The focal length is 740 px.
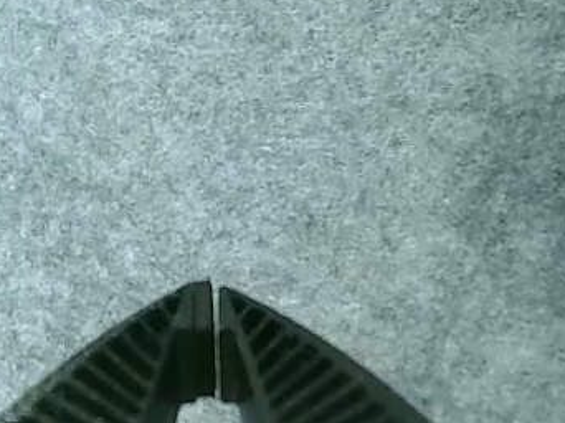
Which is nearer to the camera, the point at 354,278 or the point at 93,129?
the point at 354,278

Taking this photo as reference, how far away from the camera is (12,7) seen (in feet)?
0.85

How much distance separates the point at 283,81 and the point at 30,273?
0.11 meters

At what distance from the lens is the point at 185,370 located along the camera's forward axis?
0.12 metres

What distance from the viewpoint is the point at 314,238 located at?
226 millimetres

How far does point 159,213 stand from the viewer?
243mm

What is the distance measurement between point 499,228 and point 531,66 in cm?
4.5

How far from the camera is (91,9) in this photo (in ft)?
0.81

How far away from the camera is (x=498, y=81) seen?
0.21m

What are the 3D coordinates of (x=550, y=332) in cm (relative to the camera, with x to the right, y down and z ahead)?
(7.1, 3.2, 20.4)

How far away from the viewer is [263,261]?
0.23m

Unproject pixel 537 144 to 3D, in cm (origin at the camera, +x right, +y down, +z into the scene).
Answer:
(6.9, -1.8, 20.4)

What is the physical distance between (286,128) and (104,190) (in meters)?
0.07

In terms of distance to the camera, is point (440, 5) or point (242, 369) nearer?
point (242, 369)

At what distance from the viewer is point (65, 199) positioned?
25.5cm

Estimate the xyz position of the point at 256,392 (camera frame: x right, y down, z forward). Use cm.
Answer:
(-0.4, 2.5, 10.6)

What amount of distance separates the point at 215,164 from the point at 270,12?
5.0 cm

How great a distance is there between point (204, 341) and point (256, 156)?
117 mm

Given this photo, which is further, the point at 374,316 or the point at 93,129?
the point at 93,129

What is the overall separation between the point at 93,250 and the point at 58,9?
0.08m

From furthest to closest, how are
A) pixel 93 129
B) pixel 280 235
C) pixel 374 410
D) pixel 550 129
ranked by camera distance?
pixel 93 129 → pixel 280 235 → pixel 550 129 → pixel 374 410

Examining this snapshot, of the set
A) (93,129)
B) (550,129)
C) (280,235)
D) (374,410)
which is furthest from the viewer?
(93,129)

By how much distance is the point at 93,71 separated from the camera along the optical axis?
0.817ft
